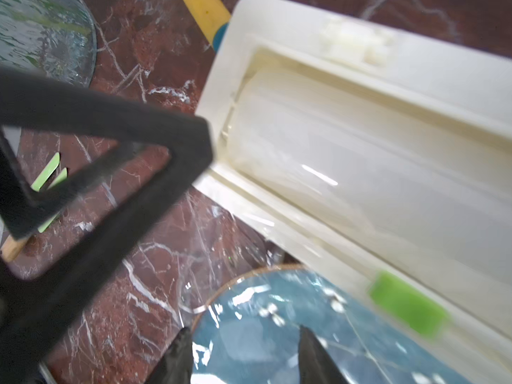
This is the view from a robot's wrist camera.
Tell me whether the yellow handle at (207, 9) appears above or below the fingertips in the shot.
Above.

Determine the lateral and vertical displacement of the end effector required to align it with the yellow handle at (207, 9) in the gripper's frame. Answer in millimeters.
Left by 29 millimetres and up by 129 millimetres.

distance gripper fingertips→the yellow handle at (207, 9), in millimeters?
About 208 millimetres.

